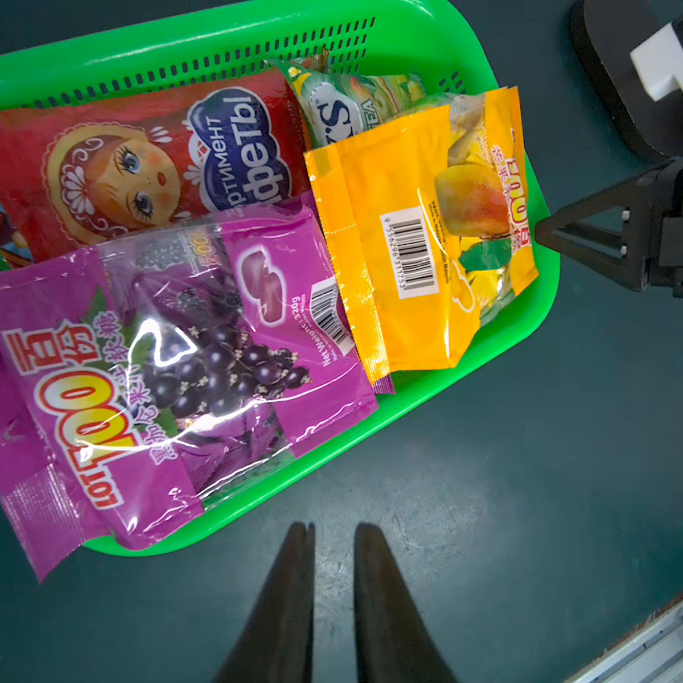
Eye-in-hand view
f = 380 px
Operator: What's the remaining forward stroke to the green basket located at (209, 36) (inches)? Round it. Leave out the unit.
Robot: 9
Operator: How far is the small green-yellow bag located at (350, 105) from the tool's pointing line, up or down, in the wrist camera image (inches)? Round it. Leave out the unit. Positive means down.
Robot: -4
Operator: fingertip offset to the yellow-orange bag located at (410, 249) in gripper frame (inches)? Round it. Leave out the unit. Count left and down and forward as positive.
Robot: [-2, -1, 6]
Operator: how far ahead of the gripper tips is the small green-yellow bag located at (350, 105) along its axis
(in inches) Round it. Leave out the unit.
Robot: 9
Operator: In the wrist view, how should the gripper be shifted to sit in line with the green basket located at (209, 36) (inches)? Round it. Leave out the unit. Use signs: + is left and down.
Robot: [3, -5]
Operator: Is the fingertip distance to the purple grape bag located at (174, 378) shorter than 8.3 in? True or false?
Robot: true
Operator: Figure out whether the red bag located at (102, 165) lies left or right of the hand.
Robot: left
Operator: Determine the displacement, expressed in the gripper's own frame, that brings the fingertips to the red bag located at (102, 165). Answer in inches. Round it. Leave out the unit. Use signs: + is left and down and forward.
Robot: [5, -3, 6]
